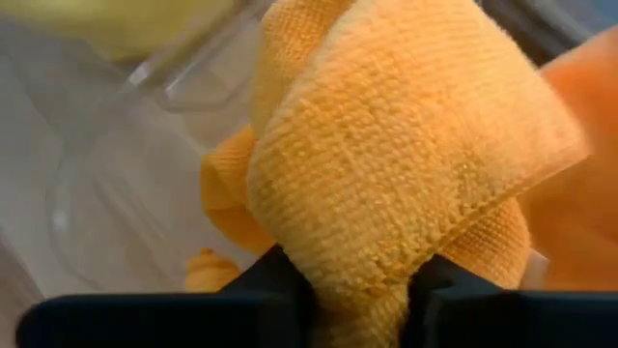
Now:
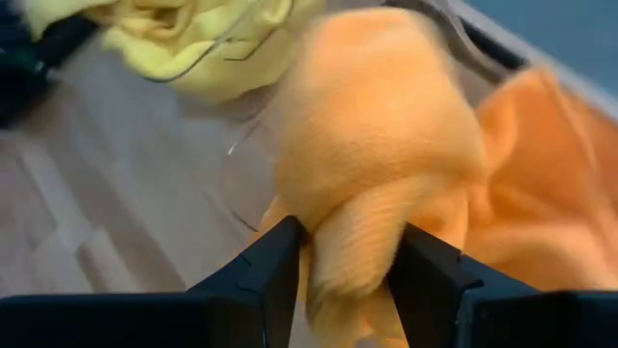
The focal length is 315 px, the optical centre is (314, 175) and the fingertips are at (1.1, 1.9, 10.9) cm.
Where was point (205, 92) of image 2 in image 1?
[80, 30]
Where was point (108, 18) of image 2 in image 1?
out of view
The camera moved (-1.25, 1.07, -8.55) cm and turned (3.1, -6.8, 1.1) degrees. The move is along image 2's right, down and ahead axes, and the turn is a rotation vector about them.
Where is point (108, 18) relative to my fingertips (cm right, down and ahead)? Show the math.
Match in image 1: out of view, so can't triangulate
Depth by eye ≈ 24.5 cm
Right of the camera ≈ -16.3 cm
Down from the camera ≈ -12.3 cm
From the fingertips = (right, down, depth) - fingertips = (-16.3, -12.3, 24.5) - (1.1, 1.9, 10.9) = (-17.4, -14.2, 13.6) cm
Between the fingers? no
